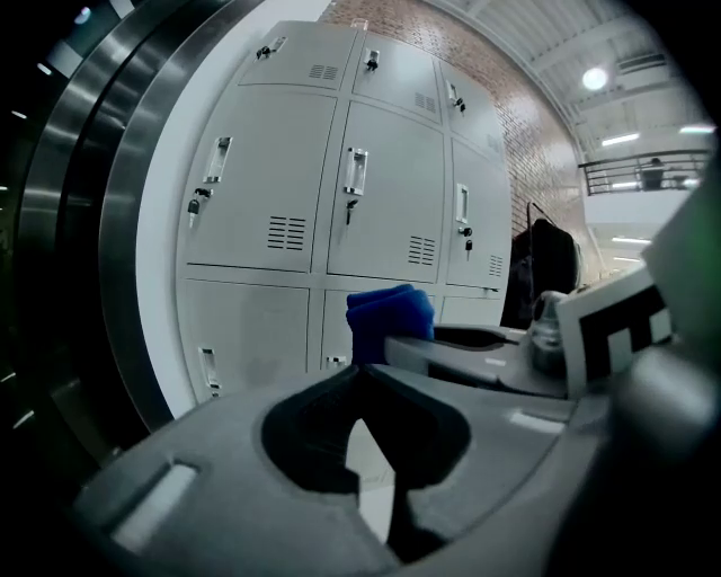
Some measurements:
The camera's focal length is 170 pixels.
**What distance is there between point (x=461, y=269) and point (x=305, y=139) in centimetres? Tell me briefly.**
Around 48.1 cm.

**From where this photo was taken, how far away is point (x=305, y=139) in centimetres? Tell me briefly.**
Roughly 28.0 cm.

**Please give distance of point (x=294, y=232) from point (x=296, y=308). Measure in centimetres. Tell me briefly.**
It's about 14.7 cm.

**distance from camera to point (x=420, y=342) in centimetres? Tell me briefly.**
11.7 cm from the camera.

**depth check: point (x=446, y=282) vs point (x=296, y=308), which is farther
Tell me briefly.**
I think point (x=446, y=282).

**Say which is nearer to the lens: point (x=294, y=232) or point (x=461, y=269). Tell me briefly.**
Should be point (x=294, y=232).

**From the camera, how far is point (x=232, y=353) in centimetres? Tell me briefly.**
Roughly 29.9 cm from the viewpoint.

